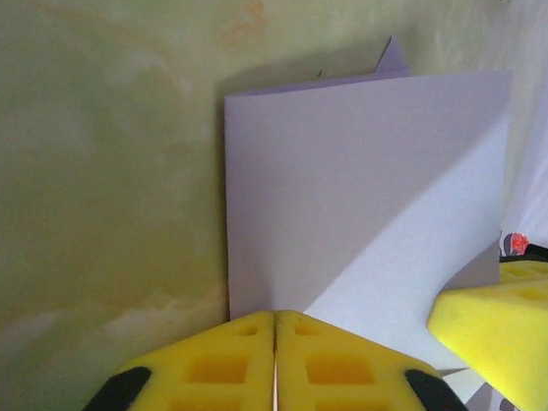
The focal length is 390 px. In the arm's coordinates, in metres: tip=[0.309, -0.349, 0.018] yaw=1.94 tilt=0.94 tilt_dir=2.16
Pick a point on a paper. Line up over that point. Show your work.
Paper: at (364, 182)
Spot straight below the gripper: (275, 305)
Error right in the picture ≈ 0.027 m
Error up in the picture ≈ 0.027 m
Picture right, in the arm's axes = (cos(yaw), sin(yaw)) = (cos(1.94), sin(1.94)) = (-0.361, 0.933)
Picture up, in the arm's axes = (-sin(yaw), cos(yaw)) = (-0.933, -0.361)
Move = error right × picture right + error up × picture up = 0.027 × (-0.361, 0.933) + 0.027 × (-0.933, -0.361) = (-0.035, 0.015) m
Target = tip + move = (0.309, -0.349) + (-0.035, 0.015) = (0.274, -0.334) m
Length of the move = √((-0.035)² + 0.015²) = 0.038 m
Lined up to begin with (within 0.02 m)? 0.038 ≥ 0.02, so no
